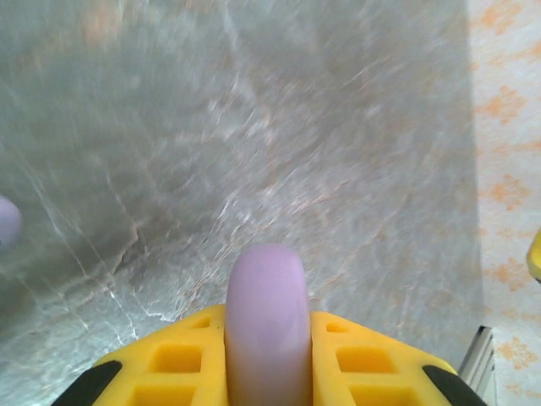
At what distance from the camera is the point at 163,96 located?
13.2cm

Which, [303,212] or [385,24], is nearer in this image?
[303,212]

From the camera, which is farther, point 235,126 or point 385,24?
point 385,24

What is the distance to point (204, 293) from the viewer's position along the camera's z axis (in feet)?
0.48

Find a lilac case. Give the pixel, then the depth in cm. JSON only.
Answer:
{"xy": [266, 313], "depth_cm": 7.0}

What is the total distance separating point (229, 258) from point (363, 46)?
7.91 inches

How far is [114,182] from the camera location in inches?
4.65

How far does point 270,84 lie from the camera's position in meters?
0.18

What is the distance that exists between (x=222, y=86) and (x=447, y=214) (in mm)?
360

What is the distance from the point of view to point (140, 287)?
125 millimetres

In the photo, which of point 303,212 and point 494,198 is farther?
point 494,198

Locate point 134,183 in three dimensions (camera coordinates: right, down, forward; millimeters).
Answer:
(-49, -7, 123)

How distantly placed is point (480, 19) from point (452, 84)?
208 mm

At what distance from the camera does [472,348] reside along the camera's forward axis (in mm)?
538

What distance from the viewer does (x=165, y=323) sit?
0.433ft

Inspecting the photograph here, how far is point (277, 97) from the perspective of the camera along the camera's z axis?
182mm

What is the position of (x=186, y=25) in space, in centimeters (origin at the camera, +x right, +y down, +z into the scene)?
(-3.4, -7.6, 14.0)

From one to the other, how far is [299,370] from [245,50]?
0.15m
